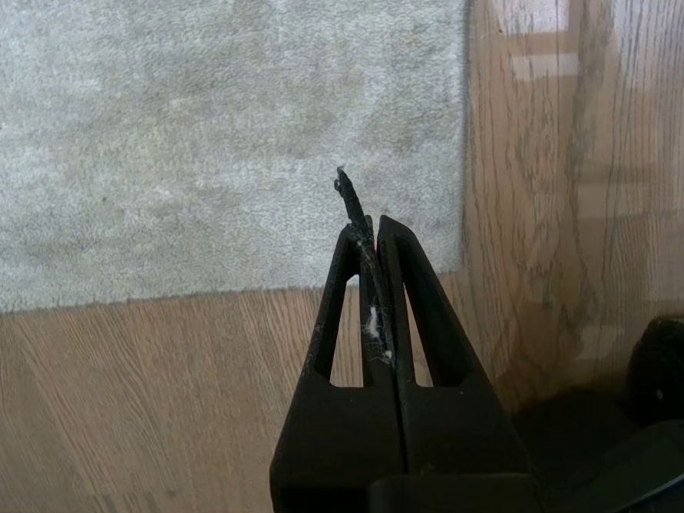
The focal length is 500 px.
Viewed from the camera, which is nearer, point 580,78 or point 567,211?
point 580,78

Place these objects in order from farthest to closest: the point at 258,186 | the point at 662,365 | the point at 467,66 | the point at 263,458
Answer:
1. the point at 263,458
2. the point at 662,365
3. the point at 258,186
4. the point at 467,66

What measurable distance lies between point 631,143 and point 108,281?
0.521 metres

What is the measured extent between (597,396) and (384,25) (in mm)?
450

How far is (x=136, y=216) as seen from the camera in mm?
474

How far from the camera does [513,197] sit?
0.479 m

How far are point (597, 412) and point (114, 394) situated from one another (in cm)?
53.4

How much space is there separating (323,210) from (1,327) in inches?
15.20

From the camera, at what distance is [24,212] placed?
1.556 ft

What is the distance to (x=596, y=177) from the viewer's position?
47.0 cm

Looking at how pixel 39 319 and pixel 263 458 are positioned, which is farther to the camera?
pixel 263 458

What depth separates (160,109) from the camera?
0.433m

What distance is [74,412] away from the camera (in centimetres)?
58.5

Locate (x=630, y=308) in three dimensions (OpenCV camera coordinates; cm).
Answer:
(30.2, 5.4, 52.7)

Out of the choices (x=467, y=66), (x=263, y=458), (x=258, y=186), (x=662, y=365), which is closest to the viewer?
(x=467, y=66)

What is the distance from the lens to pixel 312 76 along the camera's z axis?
42.0 centimetres

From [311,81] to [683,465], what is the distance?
39.4 centimetres

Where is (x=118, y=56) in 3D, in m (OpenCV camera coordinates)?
(-0.190, -0.170, 0.415)

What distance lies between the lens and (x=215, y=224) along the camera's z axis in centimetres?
47.6

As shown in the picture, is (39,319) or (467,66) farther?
(39,319)

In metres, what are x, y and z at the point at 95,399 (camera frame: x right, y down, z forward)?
(-0.291, 0.168, 0.577)

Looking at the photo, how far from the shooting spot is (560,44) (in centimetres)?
42.4

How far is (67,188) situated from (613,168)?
512 mm
